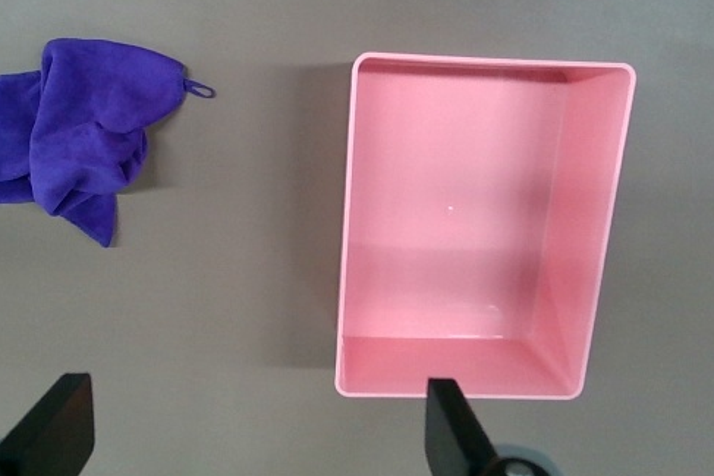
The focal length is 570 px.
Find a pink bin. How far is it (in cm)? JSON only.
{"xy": [486, 158], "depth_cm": 59.0}
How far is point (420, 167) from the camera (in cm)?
59.1
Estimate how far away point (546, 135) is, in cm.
58.7
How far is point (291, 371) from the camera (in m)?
0.65
